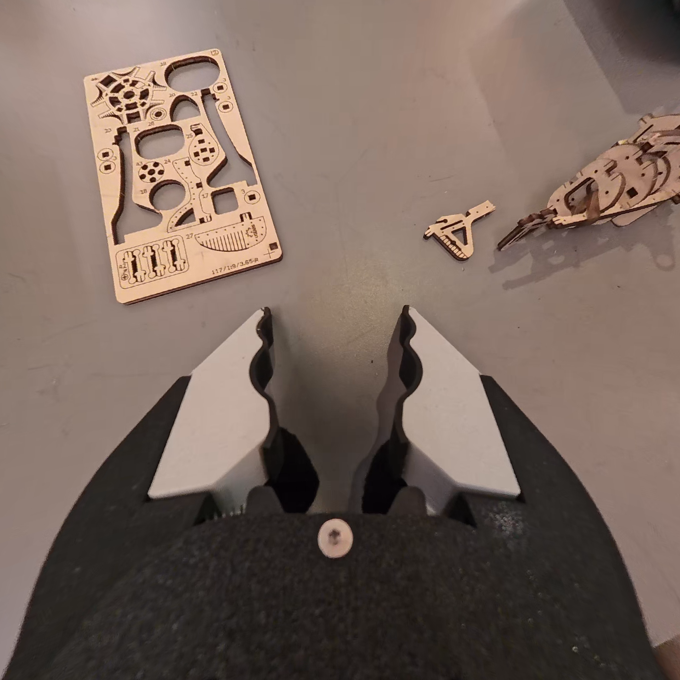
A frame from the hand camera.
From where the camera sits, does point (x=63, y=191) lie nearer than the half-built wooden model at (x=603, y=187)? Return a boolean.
False
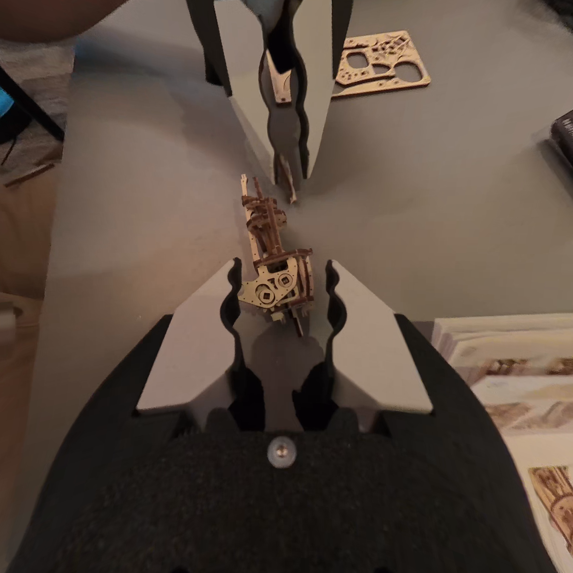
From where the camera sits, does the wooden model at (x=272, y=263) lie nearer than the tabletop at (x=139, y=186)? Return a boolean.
True
